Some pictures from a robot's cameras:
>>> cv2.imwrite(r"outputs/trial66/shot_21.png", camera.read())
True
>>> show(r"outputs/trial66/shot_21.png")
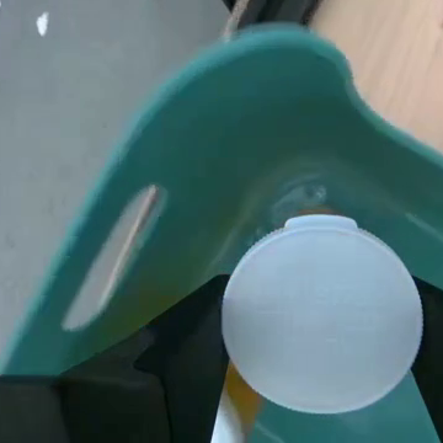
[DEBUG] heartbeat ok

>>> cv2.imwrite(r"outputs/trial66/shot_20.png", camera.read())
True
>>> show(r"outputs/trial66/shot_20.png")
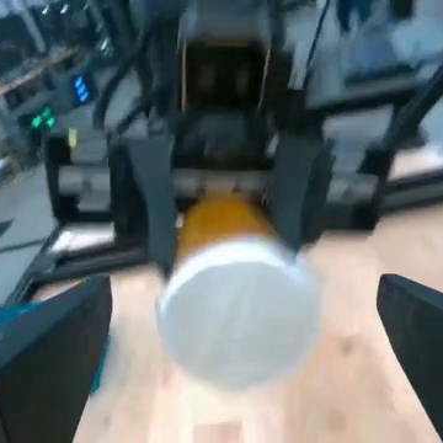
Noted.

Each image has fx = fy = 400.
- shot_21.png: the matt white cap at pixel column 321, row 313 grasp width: 43 millimetres.
